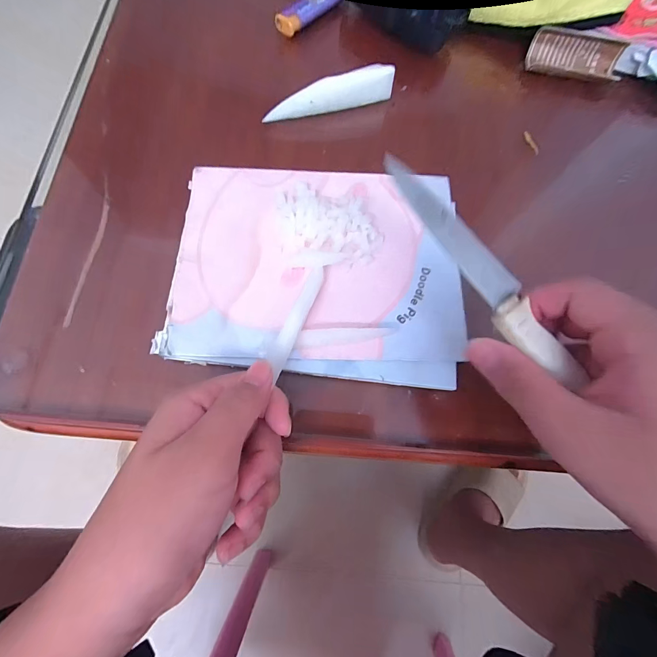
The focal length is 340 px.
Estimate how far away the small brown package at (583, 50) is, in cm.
30.4
